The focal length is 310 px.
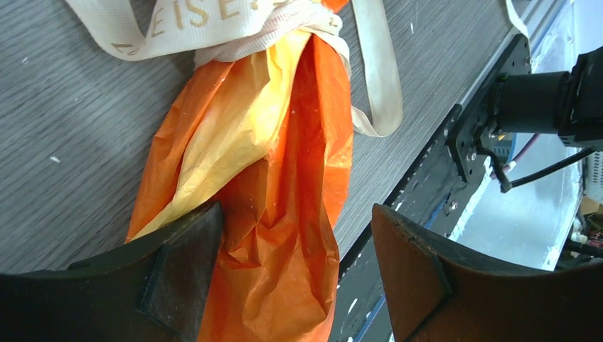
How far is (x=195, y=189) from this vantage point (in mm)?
118

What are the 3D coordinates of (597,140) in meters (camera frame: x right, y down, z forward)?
(0.254, -0.027, 0.261)

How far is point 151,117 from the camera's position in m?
0.140

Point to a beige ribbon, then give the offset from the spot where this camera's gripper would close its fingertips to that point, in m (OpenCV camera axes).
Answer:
[213,21], offset (-0.028, -0.072, -0.041)

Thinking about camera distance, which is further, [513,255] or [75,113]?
[513,255]

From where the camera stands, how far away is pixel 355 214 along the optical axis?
0.239 meters

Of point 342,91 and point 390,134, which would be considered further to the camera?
point 390,134

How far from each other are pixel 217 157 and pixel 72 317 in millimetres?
68

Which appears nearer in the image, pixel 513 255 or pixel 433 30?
pixel 433 30

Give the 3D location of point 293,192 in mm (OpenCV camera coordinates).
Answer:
(-4, 9, 139)

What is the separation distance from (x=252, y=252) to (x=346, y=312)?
14.8cm

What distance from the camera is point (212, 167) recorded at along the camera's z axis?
0.116m

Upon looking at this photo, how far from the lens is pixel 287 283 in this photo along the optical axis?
13.2 cm

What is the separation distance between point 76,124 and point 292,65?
90 millimetres

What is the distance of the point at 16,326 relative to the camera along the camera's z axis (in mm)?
47

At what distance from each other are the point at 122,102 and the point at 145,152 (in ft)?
0.077

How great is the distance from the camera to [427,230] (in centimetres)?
10.7

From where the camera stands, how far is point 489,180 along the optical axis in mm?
383
